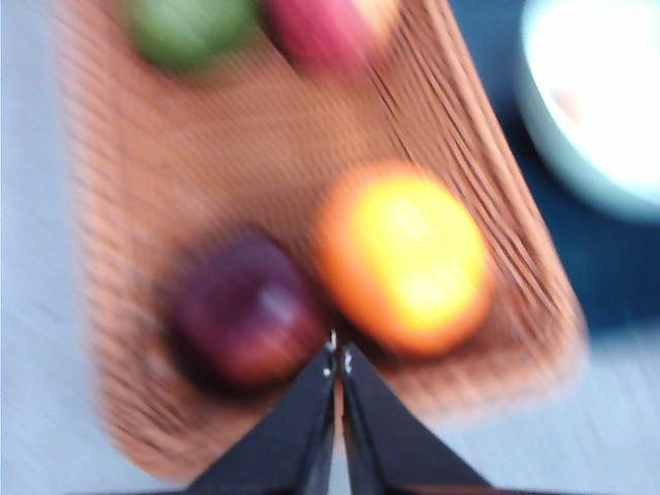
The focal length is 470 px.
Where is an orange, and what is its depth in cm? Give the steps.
Pixel: (399, 248)
Endpoints: (346, 315), (459, 202)
Span in the image = √((459 − 346)² + (315 − 202)²) = 160 px
Real span ≈ 7.3 cm
Depth = focal length × real span / span in the image = 470 × 7.3 / 160 = 21.4 cm
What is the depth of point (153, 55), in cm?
25.5
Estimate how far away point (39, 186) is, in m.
0.266
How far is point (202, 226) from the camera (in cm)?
25.5
